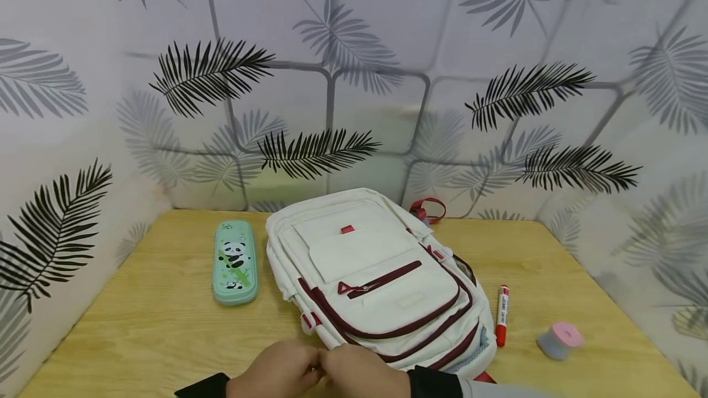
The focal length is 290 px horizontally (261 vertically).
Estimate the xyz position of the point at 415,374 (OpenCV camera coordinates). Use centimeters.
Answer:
(6.8, 21.2, 31.3)

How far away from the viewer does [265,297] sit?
534 mm

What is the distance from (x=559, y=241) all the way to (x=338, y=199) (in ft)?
1.906

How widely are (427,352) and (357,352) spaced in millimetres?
121

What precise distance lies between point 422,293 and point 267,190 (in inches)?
17.60

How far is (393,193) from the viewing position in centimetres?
73.5

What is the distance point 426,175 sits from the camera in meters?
0.685

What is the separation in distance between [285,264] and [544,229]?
0.691 m

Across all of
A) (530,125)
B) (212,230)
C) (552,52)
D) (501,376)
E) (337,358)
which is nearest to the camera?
(337,358)

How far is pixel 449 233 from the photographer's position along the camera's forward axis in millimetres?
752

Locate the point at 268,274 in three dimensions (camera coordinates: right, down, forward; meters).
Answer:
(-0.171, 0.168, 0.580)

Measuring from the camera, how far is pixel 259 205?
29.14 inches

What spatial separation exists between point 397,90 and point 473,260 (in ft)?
1.492

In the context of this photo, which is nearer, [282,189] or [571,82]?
[571,82]

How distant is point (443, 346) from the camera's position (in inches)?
16.20

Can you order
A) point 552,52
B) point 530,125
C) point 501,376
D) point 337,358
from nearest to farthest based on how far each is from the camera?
point 337,358 → point 501,376 → point 552,52 → point 530,125

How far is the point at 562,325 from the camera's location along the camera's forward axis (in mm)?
474

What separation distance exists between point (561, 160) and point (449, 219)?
0.299 metres

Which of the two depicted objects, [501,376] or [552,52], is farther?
[552,52]

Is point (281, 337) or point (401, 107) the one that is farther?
point (401, 107)

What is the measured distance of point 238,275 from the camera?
0.521 meters

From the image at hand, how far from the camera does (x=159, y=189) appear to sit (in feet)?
2.214

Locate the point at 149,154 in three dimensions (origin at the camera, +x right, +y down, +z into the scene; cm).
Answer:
(-43.8, -10.7, 61.5)
